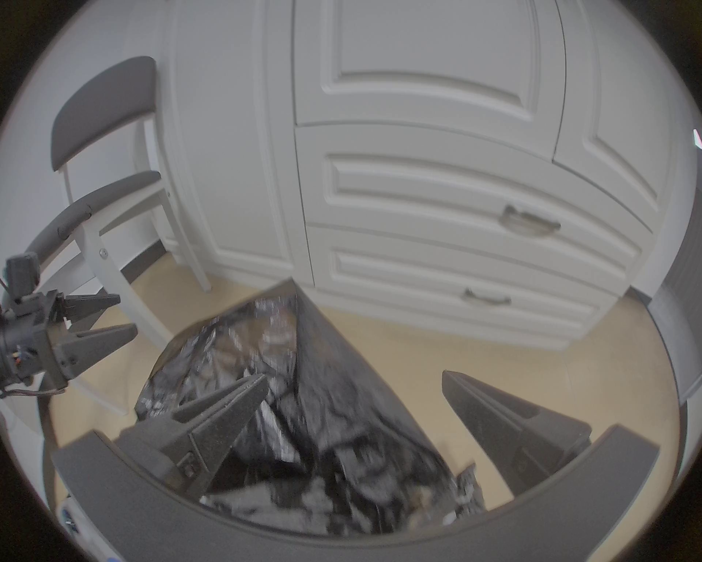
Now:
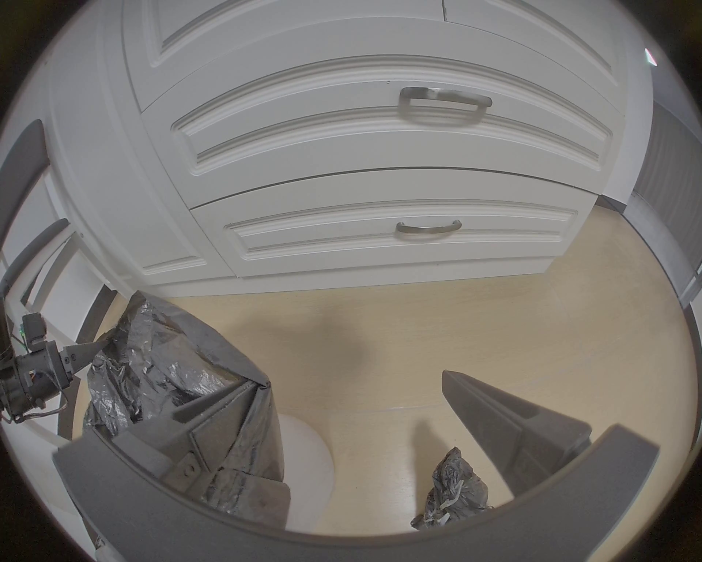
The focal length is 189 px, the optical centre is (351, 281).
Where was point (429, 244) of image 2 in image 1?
[481, 309]
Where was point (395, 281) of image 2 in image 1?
[443, 330]
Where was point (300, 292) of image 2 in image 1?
[362, 315]
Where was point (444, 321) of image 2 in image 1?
[474, 372]
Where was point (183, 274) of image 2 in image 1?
[261, 268]
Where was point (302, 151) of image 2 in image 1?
[423, 221]
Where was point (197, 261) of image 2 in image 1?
[284, 263]
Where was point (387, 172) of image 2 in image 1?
[474, 254]
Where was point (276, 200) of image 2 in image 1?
[386, 246]
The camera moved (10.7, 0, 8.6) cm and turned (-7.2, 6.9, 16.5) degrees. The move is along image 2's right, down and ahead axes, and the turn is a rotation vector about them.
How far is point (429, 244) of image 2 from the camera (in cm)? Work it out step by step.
Same point in image 1: (481, 309)
Lens distortion: too large to triangulate
Depth ≈ 32.0 cm
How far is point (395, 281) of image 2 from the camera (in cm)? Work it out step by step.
Same point in image 1: (443, 330)
Lens distortion: too large to triangulate
Depth ≈ 41.6 cm
